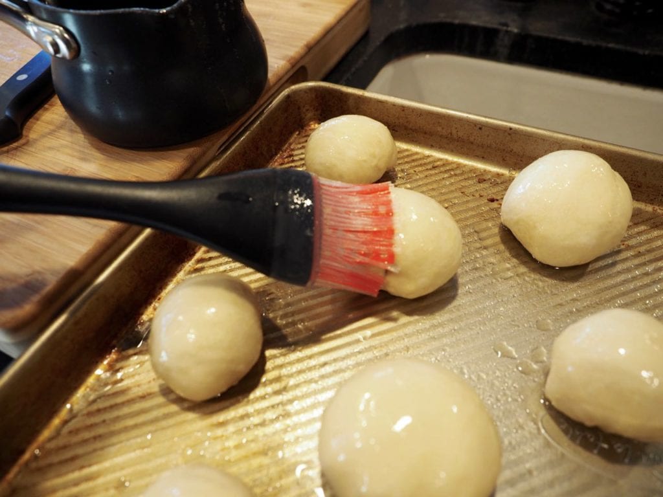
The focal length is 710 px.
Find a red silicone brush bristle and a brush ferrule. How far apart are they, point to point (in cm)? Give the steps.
Red silicone brush bristle: pixel (353, 235), depth ≈ 24.5 cm
Brush ferrule: pixel (294, 226), depth ≈ 23.3 cm
Gap across the image ≈ 2.0 cm
Depth gap = 24.5 − 23.3 = 1.2 cm
Distance = √(gap across the image² + depth gap²) = √(2.0² + 1.2²) = 2.3 cm
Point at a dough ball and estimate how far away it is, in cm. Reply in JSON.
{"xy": [568, 208], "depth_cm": 26.4}
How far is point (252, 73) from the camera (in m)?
0.30
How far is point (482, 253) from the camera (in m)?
0.28
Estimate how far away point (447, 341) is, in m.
0.26
